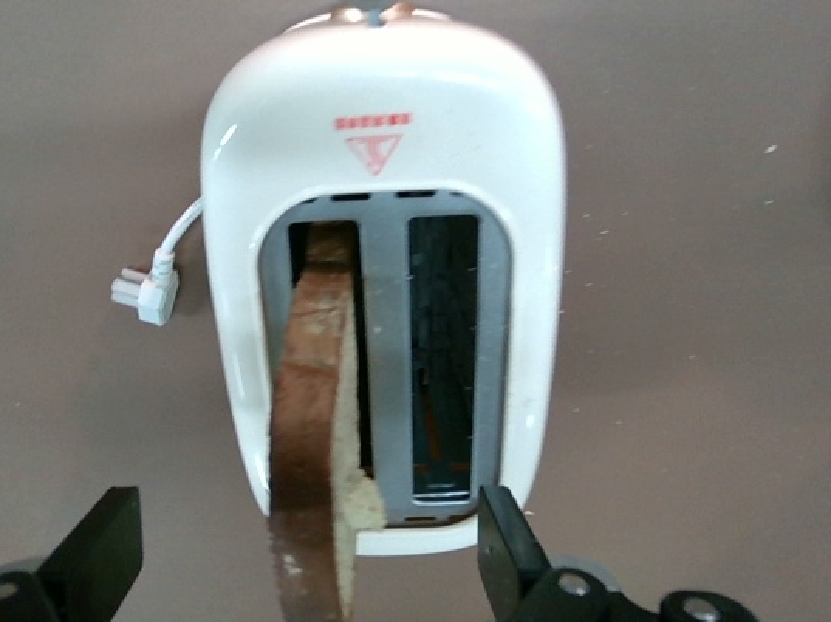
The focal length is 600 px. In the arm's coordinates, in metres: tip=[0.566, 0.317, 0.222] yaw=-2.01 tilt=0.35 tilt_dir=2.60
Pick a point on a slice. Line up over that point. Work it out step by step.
Slice: at (324, 500)
Going straight down, the gripper lands at: (311, 502)
Gap right in the image: about 0.004 m
Gap up in the image: about 0.005 m
Image right, in the arm's axes = (cos(yaw), sin(yaw)) = (cos(-2.01), sin(-2.01)) = (-0.425, -0.905)
Image up, in the arm's axes = (-sin(yaw), cos(yaw)) = (0.905, -0.425)
Move = gap right * image right + gap up * image up = 0.004 * (-0.425, -0.905) + 0.005 * (0.905, -0.425) = (0.003, -0.006) m
Target = tip + move = (0.566, 0.317) + (0.003, -0.006) = (0.569, 0.311) m
Distance to move = sqrt(0.003^2 + (-0.006)^2) = 0.007 m
Already lined up (within 0.02 m)? 0.007 < 0.02, so yes
